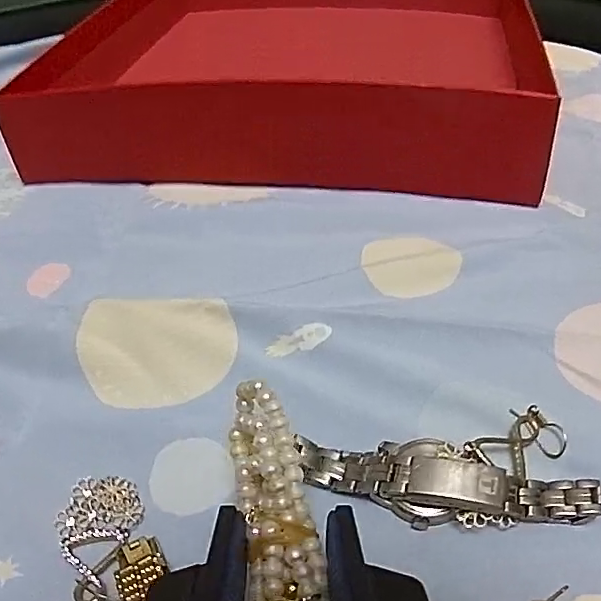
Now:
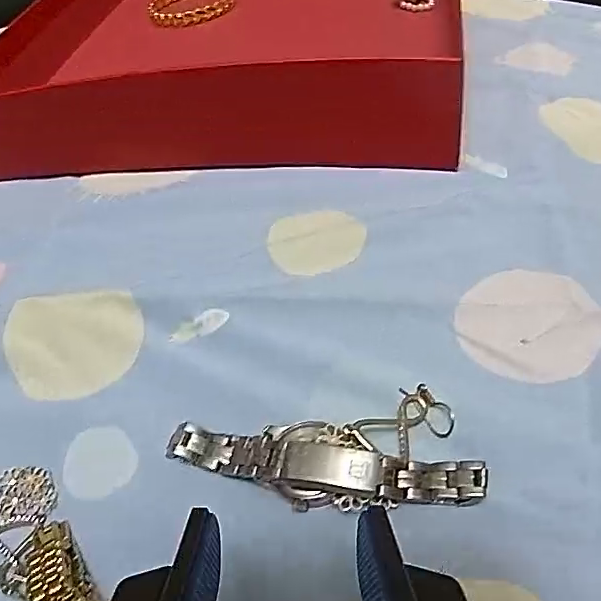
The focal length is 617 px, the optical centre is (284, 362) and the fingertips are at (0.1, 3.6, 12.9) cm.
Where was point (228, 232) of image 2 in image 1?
[318, 250]
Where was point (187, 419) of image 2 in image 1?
[295, 433]
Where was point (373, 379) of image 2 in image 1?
[482, 400]
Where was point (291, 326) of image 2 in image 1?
[393, 345]
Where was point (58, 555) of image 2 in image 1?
[150, 573]
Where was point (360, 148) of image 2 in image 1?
[444, 179]
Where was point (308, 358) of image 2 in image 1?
[415, 377]
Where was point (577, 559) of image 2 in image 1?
out of view
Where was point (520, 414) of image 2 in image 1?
out of view
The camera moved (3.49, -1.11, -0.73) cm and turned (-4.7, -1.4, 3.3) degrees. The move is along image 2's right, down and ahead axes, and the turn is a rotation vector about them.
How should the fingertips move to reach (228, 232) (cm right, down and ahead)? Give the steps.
Same point in image 1: (318, 250)
Lens distortion: small
Without the rotation = (318, 250) rotated by (4.7, 1.4, -3.3) degrees = (326, 194)
Parallax in x = 326 - 228 = 98 px
Pixels from centre = 326 - 284 = 42 px
Depth = (focal length × move right - pixels from centre × move ahead) / parallax = (617 × 3.49 - 42 × (-0.73)) / 98 = (2153.33 - (-30.66)) / 98 = 2183.99 / 98 = 22.3 cm
Right of the camera = (x - centre x) × depth / focal length = (228 - 284) × 22.3 / 617 = -2.0 cm
Down from the camera = (y - centre y) × depth / focal length = (232 - 362) × 22.3 / 617 = -4.7 cm
From the fingertips = (right, down, depth) - fingertips = (-2.0, -4.7, 22.3) - (0.1, 3.6, 12.9) = (-2.1, -8.3, 9.4) cm
Would closing now pinch that exact spot? no
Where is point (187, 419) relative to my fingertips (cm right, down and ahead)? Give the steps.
Same point in image 1: (295, 433)
Lens distortion: small
Without the rotation = (295, 433) rotated by (4.7, 1.4, -3.3) degrees = (313, 381)
Parallax in x = 313 - 187 = 126 px
Pixels from centre = 313 - 284 = 29 px
Depth = (focal length × move right - pixels from centre × move ahead) / parallax = (617 × 3.49 - 29 × (-0.73)) / 126 = (2153.33 - (-21.17)) / 126 = 2174.5 / 126 = 17.3 cm
Right of the camera = (x - centre x) × depth / focal length = (187 - 284) × 17.3 / 617 = -2.7 cm
Down from the camera = (y - centre y) × depth / focal length = (419 - 362) × 17.3 / 617 = 1.6 cm
From the fingertips = (right, down, depth) - fingertips = (-2.7, 1.6, 17.3) - (0.1, 3.6, 12.9) = (-2.8, -2.0, 4.4) cm
Would closing now pinch that exact spot? no
